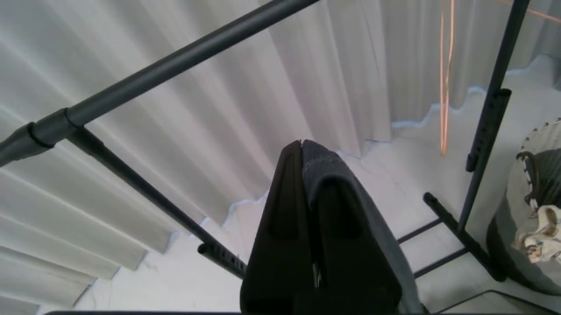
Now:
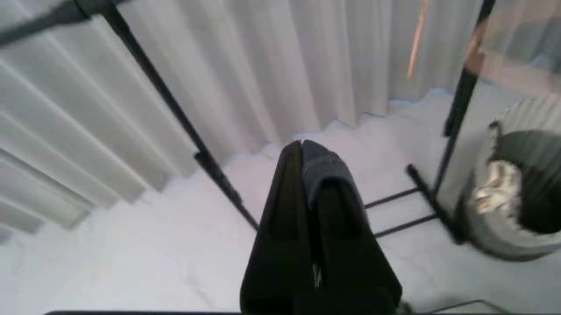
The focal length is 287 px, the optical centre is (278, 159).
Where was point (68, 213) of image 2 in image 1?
[69, 293]
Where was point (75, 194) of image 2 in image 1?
[74, 270]
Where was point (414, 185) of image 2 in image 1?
[436, 216]
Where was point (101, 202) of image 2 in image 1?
[102, 273]
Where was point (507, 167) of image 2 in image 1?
[556, 212]
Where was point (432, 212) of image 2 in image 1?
[461, 246]
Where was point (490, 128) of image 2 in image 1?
[519, 158]
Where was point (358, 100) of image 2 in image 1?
[360, 129]
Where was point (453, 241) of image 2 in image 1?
[493, 278]
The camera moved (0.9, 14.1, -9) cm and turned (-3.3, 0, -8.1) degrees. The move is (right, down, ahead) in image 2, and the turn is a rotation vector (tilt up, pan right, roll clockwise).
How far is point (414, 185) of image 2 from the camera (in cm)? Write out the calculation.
In image 1: (436, 216)
Lens distortion: small
Without the rotation = (436, 216) rotated by (3.3, 0, 8.1) degrees = (426, 220)
Parallax in y = 220 - 185 = 35 px
Pixels from centre = 220 - 159 = 61 px
Depth = (focal length · move down - pixels from centre · move ahead) / parallax = (287 · 14.1 - 61 · (-9)) / 35 = (4046.7 - (-549)) / 35 = 4595.7 / 35 = 131.3 cm
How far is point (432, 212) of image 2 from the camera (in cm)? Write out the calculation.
In image 1: (461, 246)
Lens distortion: small
Without the rotation = (461, 246) rotated by (3.3, 0, 8.1) degrees = (445, 253)
Parallax in y = 253 - 212 = 41 px
Pixels from centre = 253 - 159 = 94 px
Depth = (focal length · move down - pixels from centre · move ahead) / parallax = (287 · 14.1 - 94 · (-9)) / 41 = (4046.7 - (-846)) / 41 = 4892.7 / 41 = 119.3 cm
